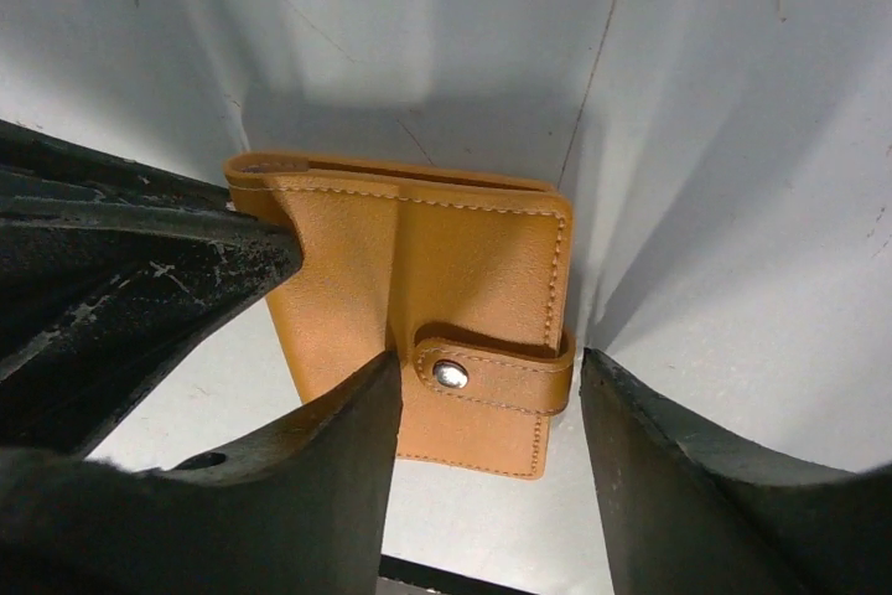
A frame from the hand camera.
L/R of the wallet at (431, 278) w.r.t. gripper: left
